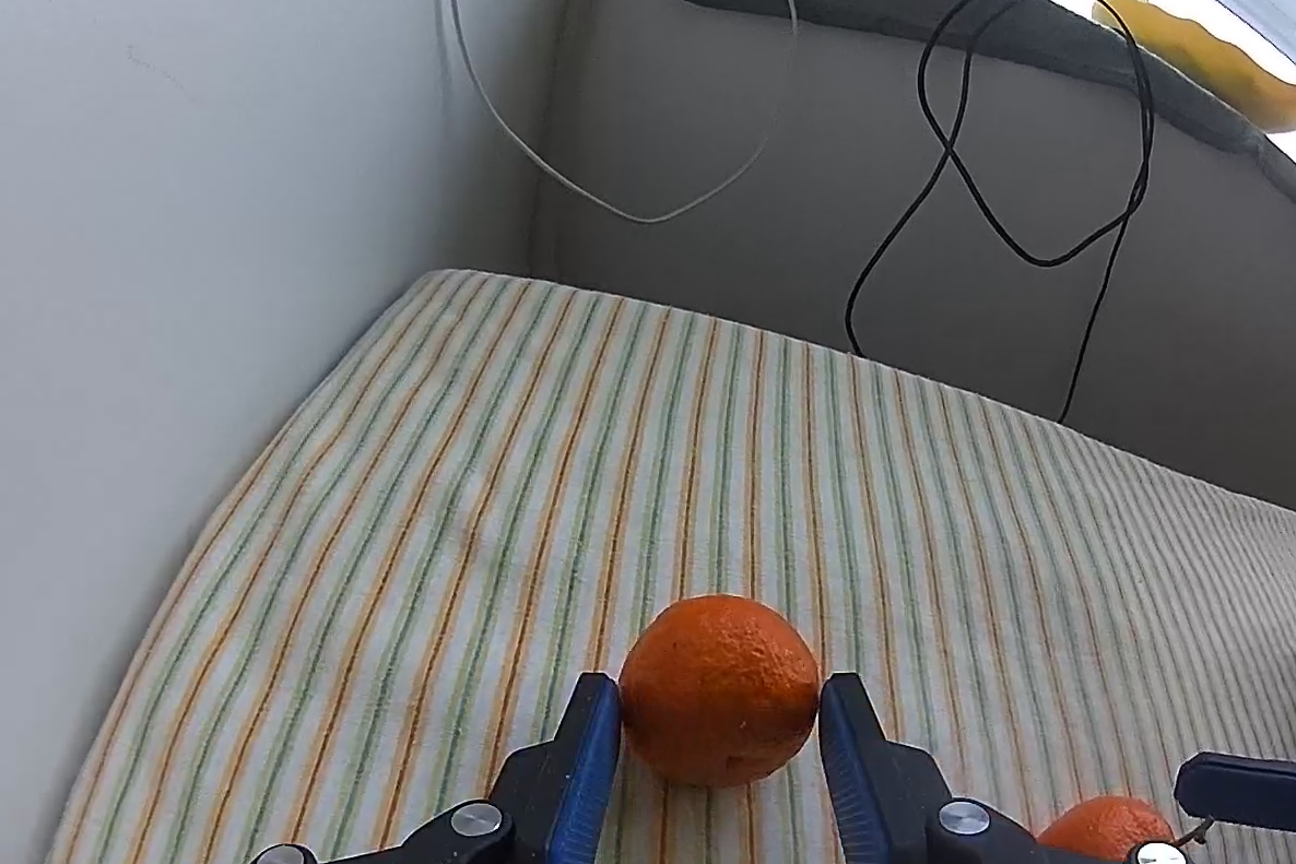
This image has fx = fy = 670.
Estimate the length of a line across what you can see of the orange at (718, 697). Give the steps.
True size ≈ 3.6 cm
Edges: (707, 788), (731, 595)
Size in pixels = √((731 - 707)² + (788 - 595)²) = 194 px
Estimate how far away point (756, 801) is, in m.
0.134
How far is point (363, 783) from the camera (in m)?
0.114
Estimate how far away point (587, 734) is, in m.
0.092
